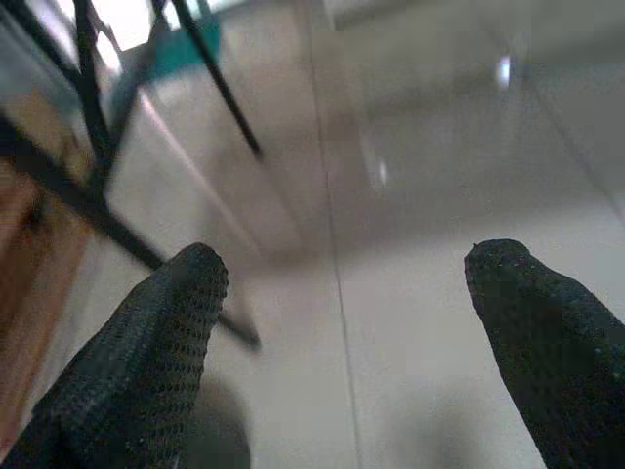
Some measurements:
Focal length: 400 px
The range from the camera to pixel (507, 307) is 0.08 m.
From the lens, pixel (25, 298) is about 0.90 m away.
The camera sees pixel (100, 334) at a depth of 0.06 m.
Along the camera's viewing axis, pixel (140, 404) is 0.06 m out.
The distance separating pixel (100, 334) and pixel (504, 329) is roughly 0.08 m.
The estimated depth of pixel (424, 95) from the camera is 0.94 m.
